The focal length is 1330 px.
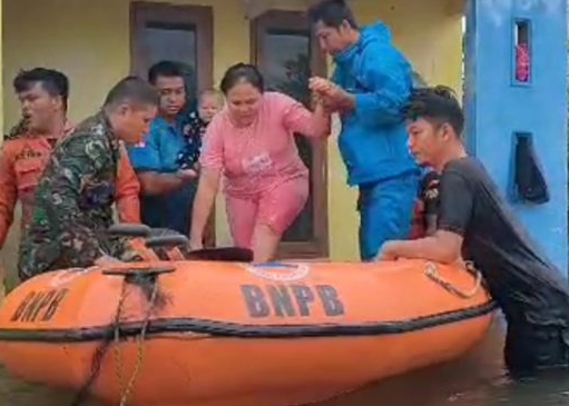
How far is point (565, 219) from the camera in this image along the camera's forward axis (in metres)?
10.1

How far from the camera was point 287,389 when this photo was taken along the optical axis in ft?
16.7

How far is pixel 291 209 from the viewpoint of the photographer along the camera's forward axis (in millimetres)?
7689

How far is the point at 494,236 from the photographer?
6250 mm

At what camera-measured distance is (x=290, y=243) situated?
1064 centimetres

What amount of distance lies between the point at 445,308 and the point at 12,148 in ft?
9.89

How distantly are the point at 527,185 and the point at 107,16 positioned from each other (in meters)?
3.40

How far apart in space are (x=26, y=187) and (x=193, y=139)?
167 centimetres

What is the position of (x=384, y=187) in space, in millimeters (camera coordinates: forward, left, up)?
(7489, -564, 88)

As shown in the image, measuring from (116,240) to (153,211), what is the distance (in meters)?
2.76

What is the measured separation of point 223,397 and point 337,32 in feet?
10.0

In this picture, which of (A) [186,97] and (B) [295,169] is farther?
(A) [186,97]

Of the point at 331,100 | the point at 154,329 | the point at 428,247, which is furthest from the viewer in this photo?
the point at 331,100

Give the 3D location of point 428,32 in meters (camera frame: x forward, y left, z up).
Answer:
(11.17, -1.21, 1.43)

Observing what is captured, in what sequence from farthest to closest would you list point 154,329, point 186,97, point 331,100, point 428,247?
point 186,97, point 331,100, point 428,247, point 154,329

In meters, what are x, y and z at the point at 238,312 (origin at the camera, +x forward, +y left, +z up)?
(4.80, 0.16, -0.39)

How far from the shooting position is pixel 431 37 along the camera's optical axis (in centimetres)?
1119

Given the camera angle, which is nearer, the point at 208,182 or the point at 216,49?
the point at 208,182

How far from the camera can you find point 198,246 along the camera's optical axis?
7542 millimetres

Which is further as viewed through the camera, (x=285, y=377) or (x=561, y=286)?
(x=561, y=286)

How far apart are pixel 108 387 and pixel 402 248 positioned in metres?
1.84

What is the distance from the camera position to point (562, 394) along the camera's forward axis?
5.84 m

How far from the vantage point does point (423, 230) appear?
24.1 feet
